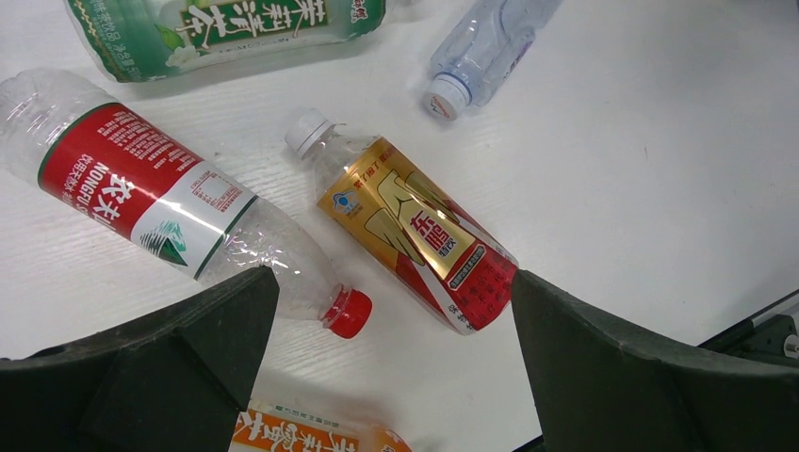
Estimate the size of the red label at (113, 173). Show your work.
True size ≈ 5.9 cm
Opposite edges: (86, 214), (148, 122)
Size in pixels = √((148 - 86)² + (214 - 122)²) = 111 px
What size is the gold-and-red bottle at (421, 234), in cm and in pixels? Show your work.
True size ≈ 18.0 cm
Opposite edges: (297, 123), (503, 308)
Size in pixels = √((503 - 297)² + (308 - 123)²) = 277 px
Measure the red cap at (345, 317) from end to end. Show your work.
True size ≈ 3.1 cm
Opposite edges: (335, 334), (362, 293)
Size in pixels = √((362 - 335)² + (334 - 293)²) = 49 px
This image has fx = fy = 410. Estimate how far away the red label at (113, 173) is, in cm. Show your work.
Depth = focal length · true size / size in pixels = 410 · 5.9 / 111 = 21.8 cm
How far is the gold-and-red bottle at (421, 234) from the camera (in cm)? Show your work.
Depth = focal length · true size / size in pixels = 410 · 18.0 / 277 = 26.6 cm
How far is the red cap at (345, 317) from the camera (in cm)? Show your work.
Depth = focal length · true size / size in pixels = 410 · 3.1 / 49 = 25.9 cm
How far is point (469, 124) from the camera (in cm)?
34.6
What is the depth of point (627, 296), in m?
0.400
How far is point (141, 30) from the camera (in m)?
0.216
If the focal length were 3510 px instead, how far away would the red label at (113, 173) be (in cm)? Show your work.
Depth = focal length · true size / size in pixels = 3510 · 5.9 / 111 = 186.6 cm
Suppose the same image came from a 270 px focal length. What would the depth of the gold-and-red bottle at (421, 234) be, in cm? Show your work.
Depth = focal length · true size / size in pixels = 270 · 18.0 / 277 = 17.5 cm
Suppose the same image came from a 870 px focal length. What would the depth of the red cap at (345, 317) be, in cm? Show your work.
Depth = focal length · true size / size in pixels = 870 · 3.1 / 49 = 55.0 cm
